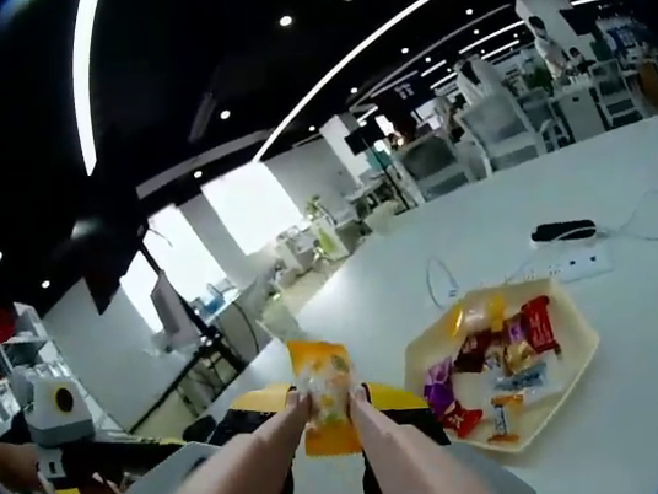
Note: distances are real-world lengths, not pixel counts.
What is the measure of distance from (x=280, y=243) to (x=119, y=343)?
345.6 centimetres

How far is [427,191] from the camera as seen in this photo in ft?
6.324

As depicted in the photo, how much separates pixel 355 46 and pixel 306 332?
3987 millimetres

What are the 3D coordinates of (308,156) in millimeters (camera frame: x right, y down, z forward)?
(-478, -2144, 5897)

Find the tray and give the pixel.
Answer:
[571, 377]

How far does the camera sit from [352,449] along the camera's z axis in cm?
9.4

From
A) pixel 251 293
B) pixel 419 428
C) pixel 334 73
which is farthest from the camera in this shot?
pixel 334 73

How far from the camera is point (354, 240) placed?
406.3cm

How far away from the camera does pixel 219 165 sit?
4994 millimetres

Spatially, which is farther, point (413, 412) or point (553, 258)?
point (553, 258)

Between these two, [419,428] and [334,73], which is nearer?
[419,428]

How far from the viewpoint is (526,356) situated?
0.172 metres

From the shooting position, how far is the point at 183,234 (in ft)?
14.296

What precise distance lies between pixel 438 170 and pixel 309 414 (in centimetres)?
202.7

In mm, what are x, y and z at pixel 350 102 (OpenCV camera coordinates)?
(502, -3454, 5513)

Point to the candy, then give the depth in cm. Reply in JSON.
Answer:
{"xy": [323, 393], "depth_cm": 11.1}

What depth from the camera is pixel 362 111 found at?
18.787 feet

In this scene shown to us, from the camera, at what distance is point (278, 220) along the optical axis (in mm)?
5479

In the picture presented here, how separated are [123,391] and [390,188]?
551.9 centimetres
